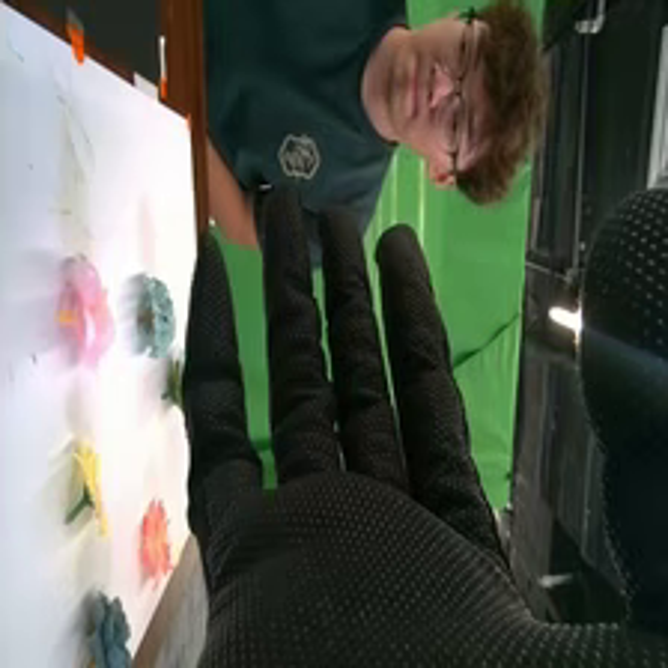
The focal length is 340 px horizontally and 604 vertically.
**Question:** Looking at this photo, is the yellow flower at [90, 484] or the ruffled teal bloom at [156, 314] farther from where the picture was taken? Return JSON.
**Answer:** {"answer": "ruffled teal bloom"}

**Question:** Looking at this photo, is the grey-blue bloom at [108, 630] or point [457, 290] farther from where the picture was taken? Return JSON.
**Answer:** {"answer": "point [457, 290]"}

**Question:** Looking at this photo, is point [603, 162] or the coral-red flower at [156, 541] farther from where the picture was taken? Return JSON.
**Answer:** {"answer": "point [603, 162]"}

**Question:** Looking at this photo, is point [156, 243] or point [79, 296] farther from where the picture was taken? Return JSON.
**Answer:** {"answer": "point [156, 243]"}

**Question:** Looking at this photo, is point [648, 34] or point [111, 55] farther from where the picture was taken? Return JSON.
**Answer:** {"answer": "point [648, 34]"}

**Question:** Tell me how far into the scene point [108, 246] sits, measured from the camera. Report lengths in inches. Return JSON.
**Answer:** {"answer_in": 11.0}

